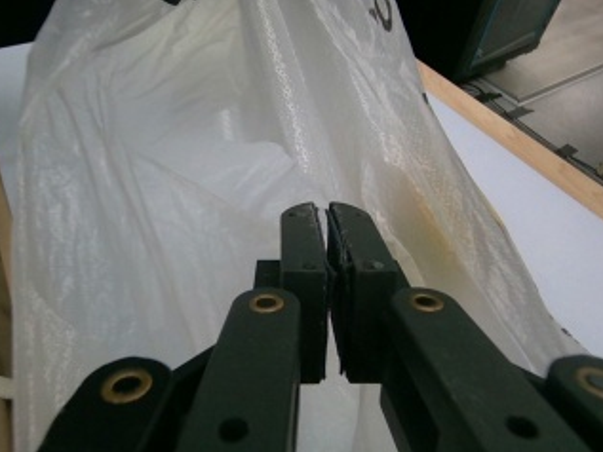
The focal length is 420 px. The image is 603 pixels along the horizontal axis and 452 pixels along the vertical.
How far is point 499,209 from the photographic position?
1.383 feet

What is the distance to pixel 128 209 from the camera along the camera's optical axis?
34.4 centimetres

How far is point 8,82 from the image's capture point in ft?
1.682

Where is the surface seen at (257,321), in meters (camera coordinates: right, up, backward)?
(-0.007, -0.016, -0.067)

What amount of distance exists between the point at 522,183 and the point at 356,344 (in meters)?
0.441

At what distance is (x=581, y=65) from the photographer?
2.012 m

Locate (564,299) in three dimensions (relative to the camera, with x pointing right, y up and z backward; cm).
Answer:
(22.6, -6.3, -35.7)

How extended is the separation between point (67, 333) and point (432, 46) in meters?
1.757

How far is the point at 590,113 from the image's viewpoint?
69.11 inches

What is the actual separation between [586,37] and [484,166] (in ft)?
7.845

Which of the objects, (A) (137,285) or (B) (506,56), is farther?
(B) (506,56)

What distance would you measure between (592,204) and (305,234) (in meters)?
0.495

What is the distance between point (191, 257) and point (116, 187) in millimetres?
96

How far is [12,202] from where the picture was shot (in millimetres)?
395

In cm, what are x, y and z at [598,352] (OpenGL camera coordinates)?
(23.4, -10.0, -32.7)

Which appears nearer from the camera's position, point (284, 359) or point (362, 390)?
point (284, 359)

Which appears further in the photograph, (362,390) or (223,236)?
(223,236)

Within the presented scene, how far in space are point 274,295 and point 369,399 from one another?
0.252 meters

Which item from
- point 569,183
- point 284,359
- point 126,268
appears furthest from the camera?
point 569,183

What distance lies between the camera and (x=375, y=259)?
0.266 ft

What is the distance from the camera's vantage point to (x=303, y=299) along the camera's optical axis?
78mm

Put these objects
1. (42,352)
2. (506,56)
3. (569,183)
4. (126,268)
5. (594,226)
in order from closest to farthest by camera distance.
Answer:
(42,352), (126,268), (594,226), (569,183), (506,56)

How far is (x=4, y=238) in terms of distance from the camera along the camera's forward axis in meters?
0.374
